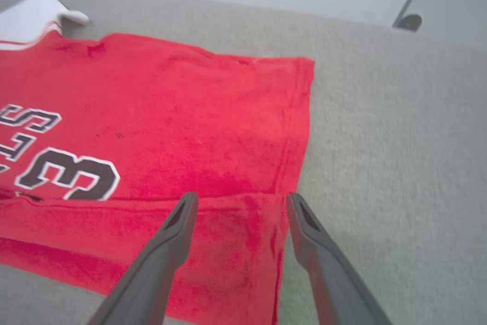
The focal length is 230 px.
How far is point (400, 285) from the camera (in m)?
0.159
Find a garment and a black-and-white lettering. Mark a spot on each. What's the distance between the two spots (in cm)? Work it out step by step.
Garment: at (113, 123), depth ~ 21.0 cm
Black-and-white lettering: at (75, 167), depth ~ 19.2 cm
Gap in the image plane ~ 4.7 cm
Depth gap = 21.0 - 19.2 = 1.8 cm
Distance = sqrt(gap in the image plane**2 + depth gap**2) = sqrt(4.7**2 + 1.8**2) = 5.0 cm
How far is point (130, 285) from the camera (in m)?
0.061
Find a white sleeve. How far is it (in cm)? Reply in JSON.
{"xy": [9, 30], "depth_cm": 27.9}
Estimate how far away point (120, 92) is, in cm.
22.5
